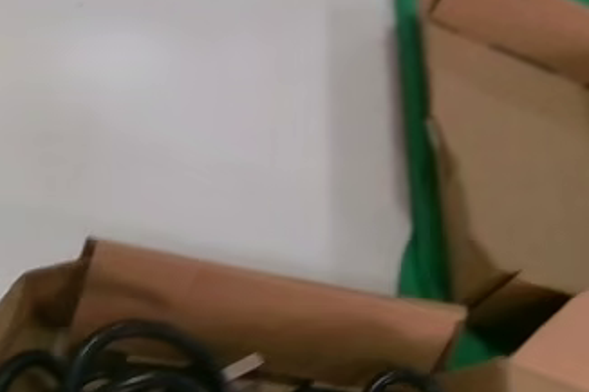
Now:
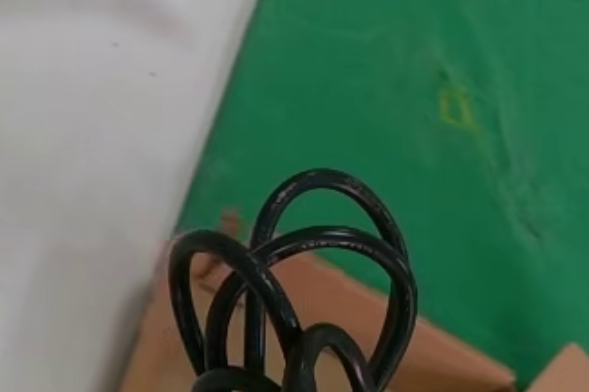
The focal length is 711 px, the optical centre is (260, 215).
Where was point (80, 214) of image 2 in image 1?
out of view
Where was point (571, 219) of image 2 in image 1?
out of view
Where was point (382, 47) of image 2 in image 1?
out of view
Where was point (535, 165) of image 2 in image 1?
out of view
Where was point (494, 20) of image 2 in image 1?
out of view
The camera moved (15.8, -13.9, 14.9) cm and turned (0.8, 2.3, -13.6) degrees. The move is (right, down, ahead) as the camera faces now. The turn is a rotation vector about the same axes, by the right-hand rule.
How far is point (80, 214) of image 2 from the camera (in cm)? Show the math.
In image 1: out of view, so can't triangulate
Depth: about 35.6 cm
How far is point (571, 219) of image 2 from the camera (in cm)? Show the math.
In image 1: out of view, so can't triangulate
Depth: about 56.4 cm
